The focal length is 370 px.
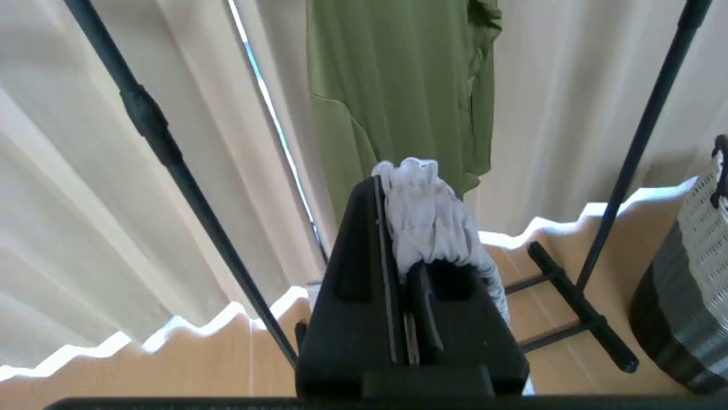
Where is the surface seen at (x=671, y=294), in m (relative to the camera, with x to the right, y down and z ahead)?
(0.643, 0.183, 0.759)

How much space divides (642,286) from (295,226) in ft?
2.86

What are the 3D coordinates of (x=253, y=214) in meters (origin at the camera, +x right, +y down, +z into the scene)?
(-0.244, 0.020, 0.838)

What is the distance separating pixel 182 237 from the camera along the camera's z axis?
0.87 meters

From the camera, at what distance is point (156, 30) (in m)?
0.54

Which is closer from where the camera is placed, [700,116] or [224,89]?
[224,89]

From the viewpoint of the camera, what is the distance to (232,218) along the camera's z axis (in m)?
0.82

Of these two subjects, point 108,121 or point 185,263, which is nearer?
point 108,121

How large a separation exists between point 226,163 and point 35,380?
97.4 centimetres

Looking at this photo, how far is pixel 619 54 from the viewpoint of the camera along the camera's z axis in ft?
2.41

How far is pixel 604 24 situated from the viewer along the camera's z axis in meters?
0.69

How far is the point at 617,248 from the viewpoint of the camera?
1096 mm

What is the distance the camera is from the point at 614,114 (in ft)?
2.75

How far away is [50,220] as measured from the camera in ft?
2.34

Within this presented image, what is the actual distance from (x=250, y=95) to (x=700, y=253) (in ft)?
2.77

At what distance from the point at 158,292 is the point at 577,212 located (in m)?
1.14

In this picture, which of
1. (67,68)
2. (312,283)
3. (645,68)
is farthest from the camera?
(312,283)

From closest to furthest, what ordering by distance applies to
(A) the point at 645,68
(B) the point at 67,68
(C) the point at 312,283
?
(B) the point at 67,68 → (A) the point at 645,68 → (C) the point at 312,283

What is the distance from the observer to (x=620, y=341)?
35.50 inches

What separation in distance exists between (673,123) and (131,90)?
1.13m

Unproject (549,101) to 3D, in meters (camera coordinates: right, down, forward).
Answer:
(0.400, -0.220, 0.780)

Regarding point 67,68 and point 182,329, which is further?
point 182,329

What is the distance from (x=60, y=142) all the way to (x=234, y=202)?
0.31m
